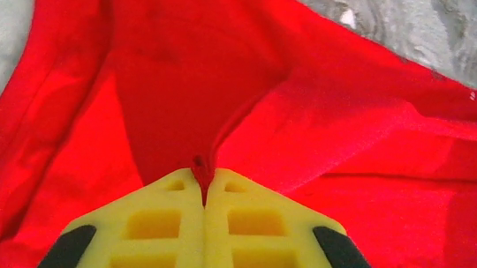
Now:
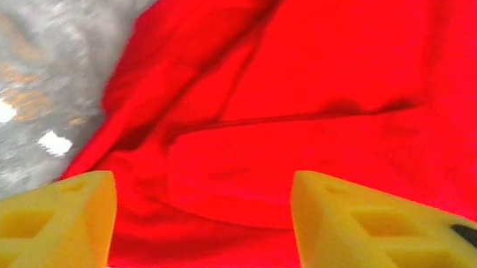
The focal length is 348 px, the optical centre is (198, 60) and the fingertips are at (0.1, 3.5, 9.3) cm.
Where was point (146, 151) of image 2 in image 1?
[29, 230]
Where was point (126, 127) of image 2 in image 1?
[5, 217]
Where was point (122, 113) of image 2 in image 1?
out of view
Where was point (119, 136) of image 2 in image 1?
[1, 227]
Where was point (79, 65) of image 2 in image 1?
out of view
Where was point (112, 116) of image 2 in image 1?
out of view
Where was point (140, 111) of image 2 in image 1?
[13, 200]
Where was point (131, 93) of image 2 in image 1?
out of view
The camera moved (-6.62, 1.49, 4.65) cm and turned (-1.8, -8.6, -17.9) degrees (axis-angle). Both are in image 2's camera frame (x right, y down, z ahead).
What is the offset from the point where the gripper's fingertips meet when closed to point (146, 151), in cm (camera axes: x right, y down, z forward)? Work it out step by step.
Same point in image 1: (29, 230)
Lens distortion: small
Corrected for the turn = (29, 230) rotated by (1.8, 8.6, 17.9) degrees = (52, 159)
Disparity in x = 52 - 146 = -94 px
Pixels from centre = 52 - 198 = -146 px
Depth = (focal length * move right - pixels from centre * move ahead) / disparity = (348 * (-6.62) - (-146) * 4.65) / (-94) = (-2303.76 - (-678.9)) / (-94) = -1624.86 / (-94) = 17.3 cm
Right of the camera = (x - centre x) * depth / focal length = (146 - 198) * 17.3 / 348 = -2.6 cm
Down from the camera = (y - centre y) * depth / focal length = (151 - 60) * 17.3 / 348 = 4.5 cm
From the fingertips = (right, down, depth) - fingertips = (-2.6, 4.5, 17.3) - (0.1, 3.5, 9.3) = (-2.7, 1.0, 8.0) cm
If I closed now, would that point be between the fingertips? no
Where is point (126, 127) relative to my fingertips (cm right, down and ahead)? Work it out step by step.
Same point in image 1: (5, 217)
Lens distortion: small
Corrected for the turn = (5, 217) rotated by (1.8, 8.6, 17.9) degrees = (36, 140)
Disparity in x = 36 - 126 = -90 px
Pixels from centre = 36 - 198 = -162 px
Depth = (focal length * move right - pixels from centre * move ahead) / disparity = (348 * (-6.62) - (-162) * 4.65) / (-90) = (-2303.76 - (-753.3)) / (-90) = -1550.46 / (-90) = 17.2 cm
Right of the camera = (x - centre x) * depth / focal length = (126 - 198) * 17.2 / 348 = -3.6 cm
Down from the camera = (y - centre y) * depth / focal length = (127 - 60) * 17.2 / 348 = 3.3 cm
From the fingertips = (right, down, depth) - fingertips = (-3.6, 3.3, 17.2) - (0.1, 3.5, 9.3) = (-3.7, -0.2, 7.9) cm
If I closed now, would that point be between the fingertips? no
